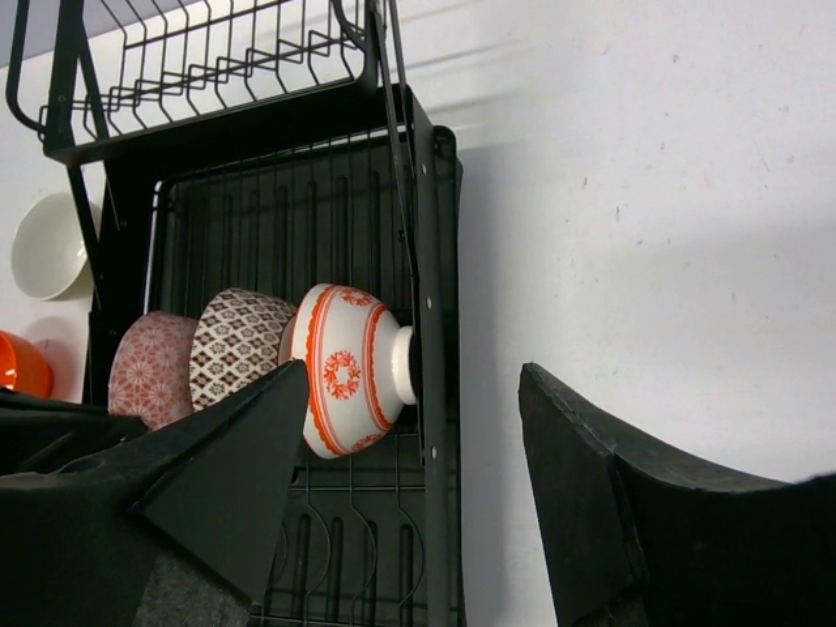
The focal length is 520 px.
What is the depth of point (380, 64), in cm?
31.9
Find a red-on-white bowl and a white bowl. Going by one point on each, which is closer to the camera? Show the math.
Red-on-white bowl: pixel (349, 340), depth ≈ 29.6 cm
White bowl: pixel (47, 244), depth ≈ 54.1 cm
Comparison: 29.6 < 54.1
Closer: red-on-white bowl
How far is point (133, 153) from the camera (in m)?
0.405
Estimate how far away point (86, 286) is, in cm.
49.9
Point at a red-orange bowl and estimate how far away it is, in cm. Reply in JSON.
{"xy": [24, 369], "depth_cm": 50.7}
